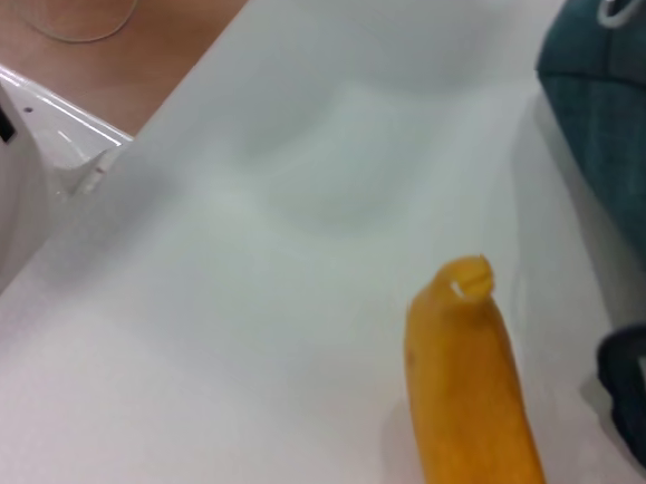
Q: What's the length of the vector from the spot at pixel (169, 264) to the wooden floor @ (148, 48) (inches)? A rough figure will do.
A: 35 in or so.
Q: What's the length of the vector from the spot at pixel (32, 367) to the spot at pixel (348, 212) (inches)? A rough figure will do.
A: 5 in or so.
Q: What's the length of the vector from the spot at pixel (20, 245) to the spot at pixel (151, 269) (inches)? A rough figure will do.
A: 17 in or so.
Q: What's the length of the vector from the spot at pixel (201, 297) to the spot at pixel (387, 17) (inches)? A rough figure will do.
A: 6 in or so.
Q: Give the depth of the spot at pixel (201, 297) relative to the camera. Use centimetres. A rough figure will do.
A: Approximately 25 cm.
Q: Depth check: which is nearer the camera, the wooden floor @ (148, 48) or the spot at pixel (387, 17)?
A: The spot at pixel (387, 17) is closer to the camera.
